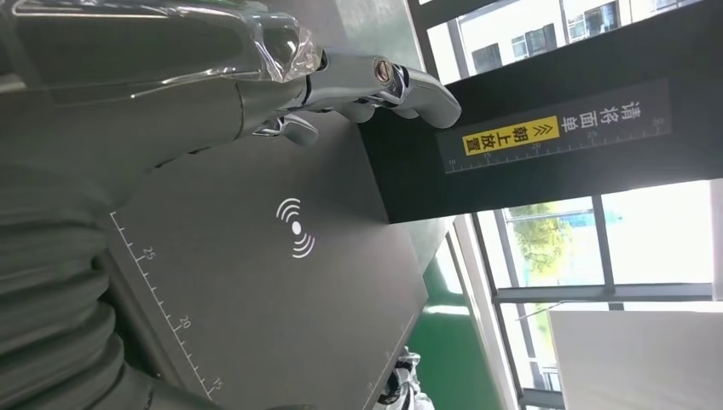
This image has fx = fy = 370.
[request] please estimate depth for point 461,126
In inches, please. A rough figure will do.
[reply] Approximately 15 in.
